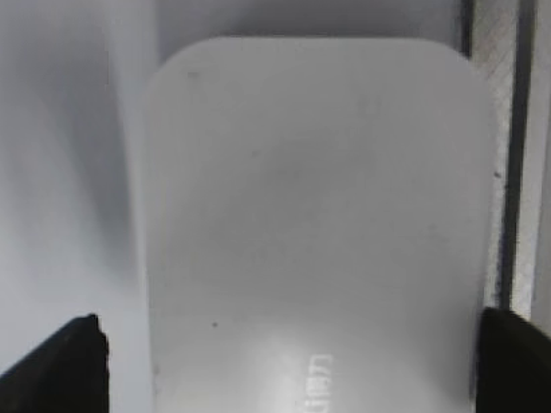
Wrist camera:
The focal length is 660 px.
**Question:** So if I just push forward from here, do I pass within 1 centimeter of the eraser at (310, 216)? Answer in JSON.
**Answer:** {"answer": false}

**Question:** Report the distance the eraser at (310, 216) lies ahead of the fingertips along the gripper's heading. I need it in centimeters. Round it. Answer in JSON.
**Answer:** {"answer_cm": 1}

